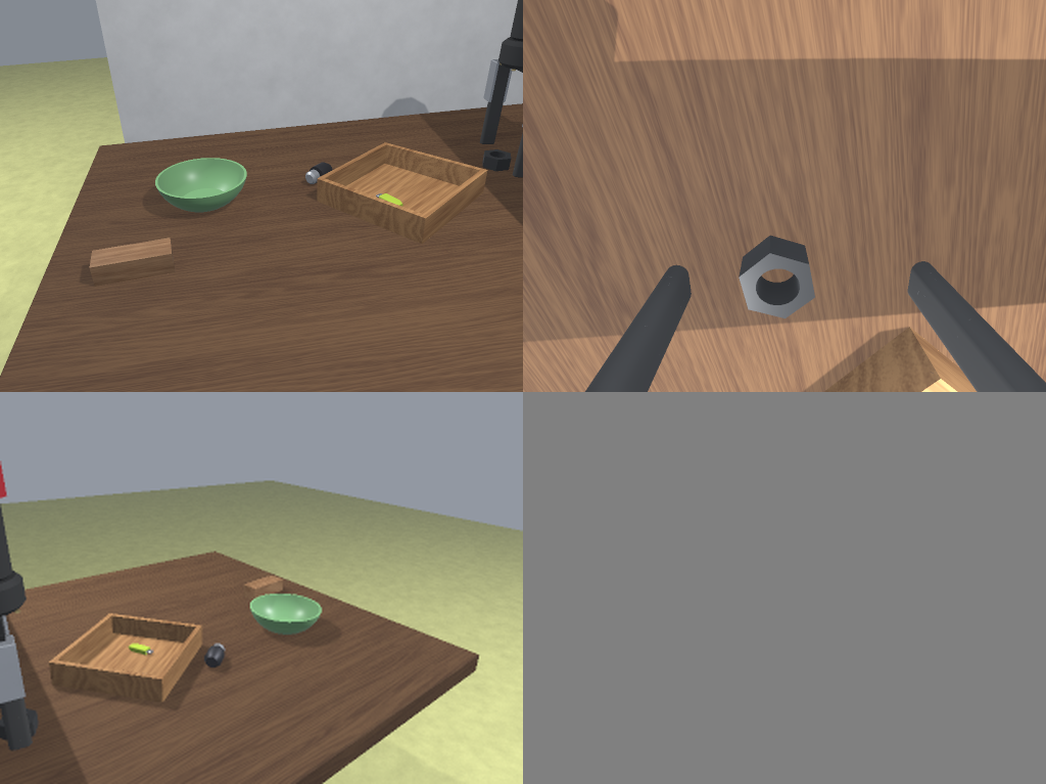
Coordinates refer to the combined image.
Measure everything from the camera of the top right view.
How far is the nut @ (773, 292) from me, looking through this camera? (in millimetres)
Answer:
about 136 millimetres
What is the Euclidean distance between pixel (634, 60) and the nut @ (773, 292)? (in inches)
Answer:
about 4.7 inches
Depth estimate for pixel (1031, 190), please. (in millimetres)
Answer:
about 132 millimetres
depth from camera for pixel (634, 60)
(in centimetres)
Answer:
about 10.6 centimetres
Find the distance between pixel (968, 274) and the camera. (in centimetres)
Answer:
about 14.8 centimetres
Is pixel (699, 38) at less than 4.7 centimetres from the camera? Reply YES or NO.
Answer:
NO
